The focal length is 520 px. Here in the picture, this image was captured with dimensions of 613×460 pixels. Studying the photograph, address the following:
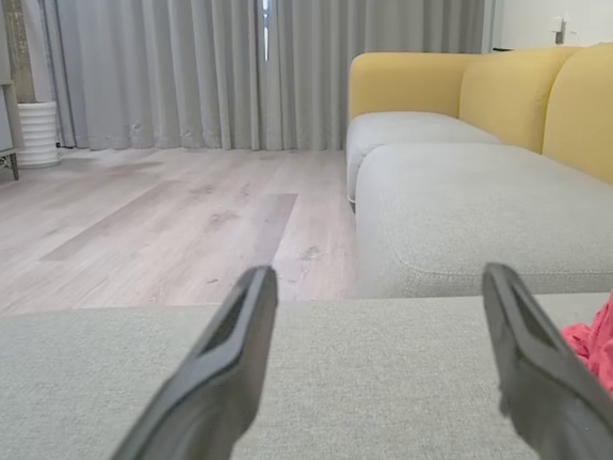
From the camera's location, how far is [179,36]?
3.66 meters

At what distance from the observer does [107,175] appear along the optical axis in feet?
9.62

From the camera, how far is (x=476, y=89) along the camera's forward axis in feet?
8.05

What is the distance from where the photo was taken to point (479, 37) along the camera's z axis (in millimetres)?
3540

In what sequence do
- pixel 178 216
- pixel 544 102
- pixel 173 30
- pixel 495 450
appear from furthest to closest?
pixel 173 30
pixel 178 216
pixel 544 102
pixel 495 450

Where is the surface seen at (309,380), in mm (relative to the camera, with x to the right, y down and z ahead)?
(3, 103, 357)

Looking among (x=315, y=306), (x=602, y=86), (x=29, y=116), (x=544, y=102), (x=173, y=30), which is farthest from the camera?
(x=173, y=30)

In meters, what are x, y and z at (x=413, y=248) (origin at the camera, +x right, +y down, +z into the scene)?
(0.154, 0.026, 0.738)

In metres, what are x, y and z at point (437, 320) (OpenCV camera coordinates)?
(0.113, 0.078, 0.439)

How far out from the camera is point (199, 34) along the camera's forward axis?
3649mm

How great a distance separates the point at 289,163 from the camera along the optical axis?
3294 mm

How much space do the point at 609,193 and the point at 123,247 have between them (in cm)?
148.5

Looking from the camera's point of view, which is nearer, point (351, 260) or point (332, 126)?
point (351, 260)

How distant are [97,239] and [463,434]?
5.903ft

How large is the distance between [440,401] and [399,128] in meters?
1.78

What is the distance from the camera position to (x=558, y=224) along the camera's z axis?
747 millimetres

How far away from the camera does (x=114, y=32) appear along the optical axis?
368.5 cm

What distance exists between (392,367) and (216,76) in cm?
361.0

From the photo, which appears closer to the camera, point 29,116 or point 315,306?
point 315,306

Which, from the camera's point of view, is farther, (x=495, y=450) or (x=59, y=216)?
(x=59, y=216)

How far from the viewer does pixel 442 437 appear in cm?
29.0

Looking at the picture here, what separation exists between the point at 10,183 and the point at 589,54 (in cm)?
267.1

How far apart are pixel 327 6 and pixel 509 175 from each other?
2865mm
